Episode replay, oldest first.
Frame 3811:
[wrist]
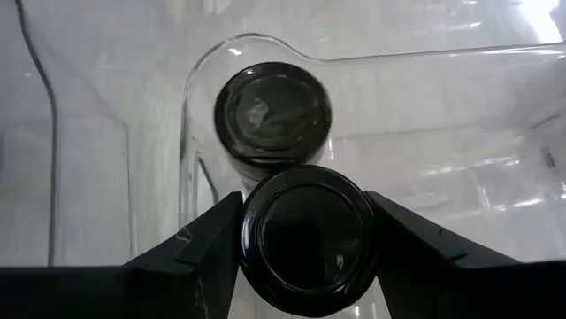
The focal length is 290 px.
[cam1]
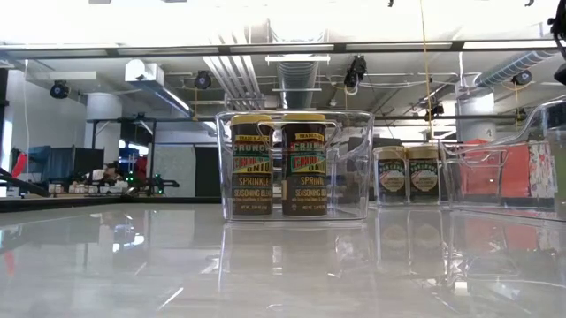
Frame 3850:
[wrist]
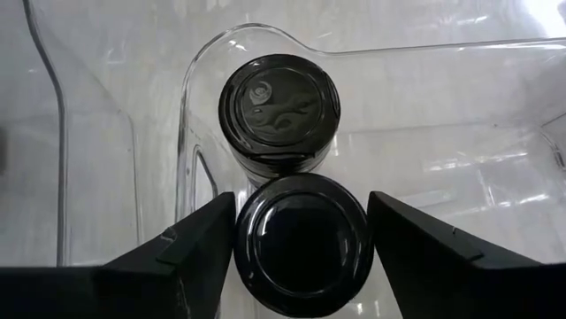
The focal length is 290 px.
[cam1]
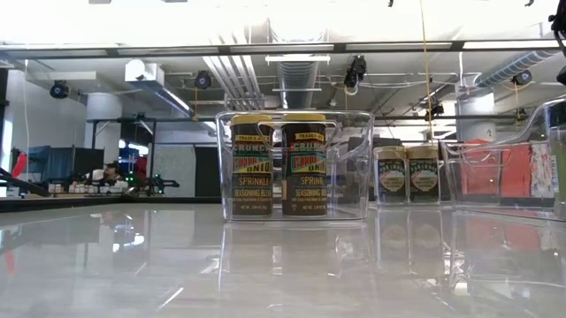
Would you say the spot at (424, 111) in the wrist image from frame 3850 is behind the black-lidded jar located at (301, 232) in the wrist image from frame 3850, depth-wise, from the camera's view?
Yes.
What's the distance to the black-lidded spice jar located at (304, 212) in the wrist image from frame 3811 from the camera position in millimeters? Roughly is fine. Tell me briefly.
Somewhere near 94 mm.
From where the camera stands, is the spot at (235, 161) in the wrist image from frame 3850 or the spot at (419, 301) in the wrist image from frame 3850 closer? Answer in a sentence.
That would be the spot at (419, 301) in the wrist image from frame 3850.
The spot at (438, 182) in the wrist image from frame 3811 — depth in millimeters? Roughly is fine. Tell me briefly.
Somewhere near 212 mm.
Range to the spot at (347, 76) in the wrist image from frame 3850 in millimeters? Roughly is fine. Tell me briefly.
232 mm.
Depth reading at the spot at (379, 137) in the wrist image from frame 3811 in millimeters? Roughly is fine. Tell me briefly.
Estimated at 223 mm.
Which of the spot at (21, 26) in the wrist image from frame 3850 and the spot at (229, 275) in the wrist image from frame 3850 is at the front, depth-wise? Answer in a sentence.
It's the spot at (229, 275) in the wrist image from frame 3850.
